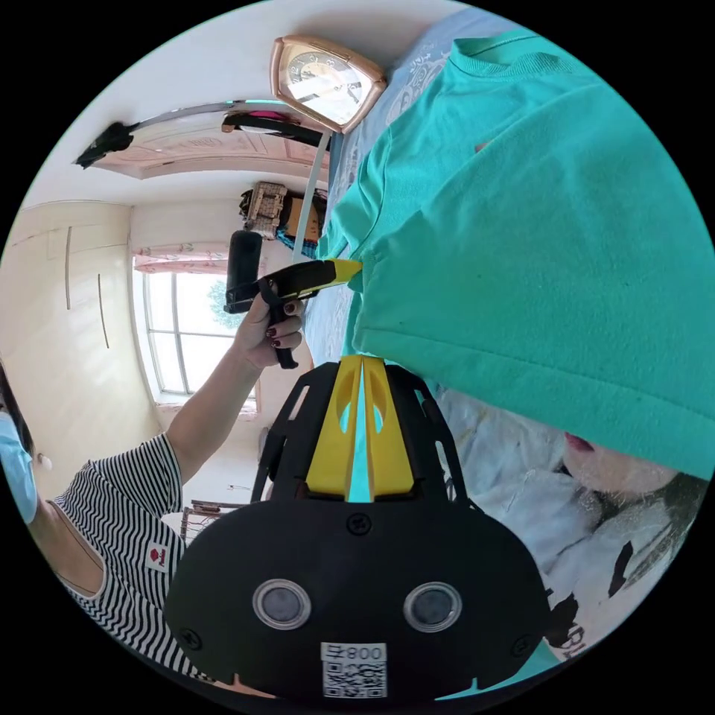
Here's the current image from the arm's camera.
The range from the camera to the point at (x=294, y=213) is 99.0 in.
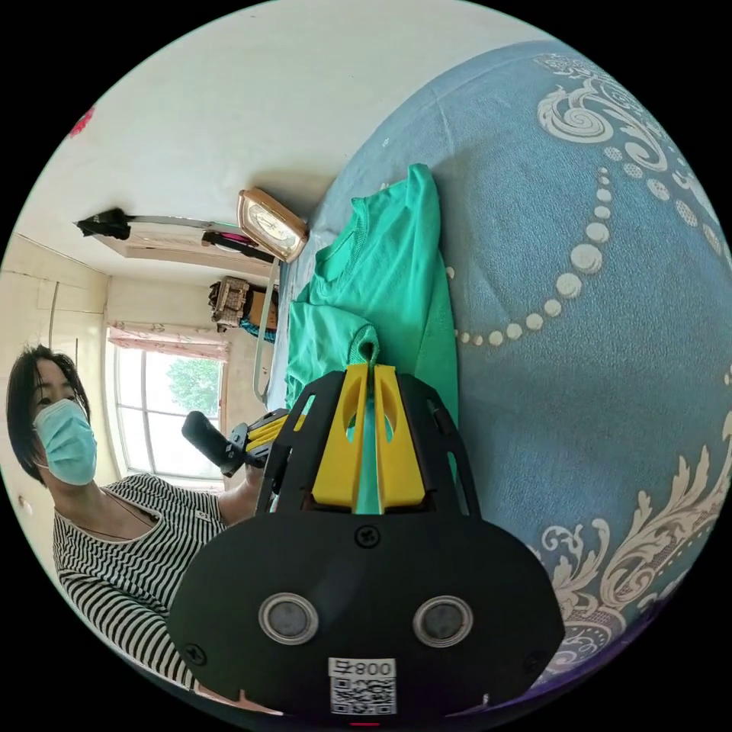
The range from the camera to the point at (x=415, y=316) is 11.4 in.
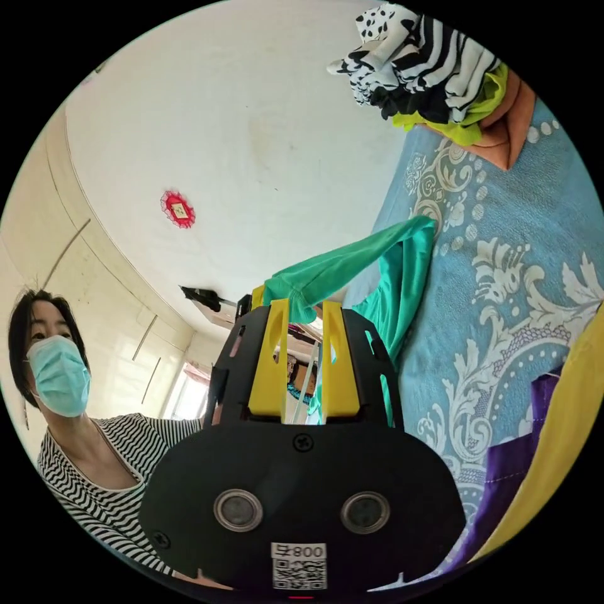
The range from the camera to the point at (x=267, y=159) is 30.3 in.
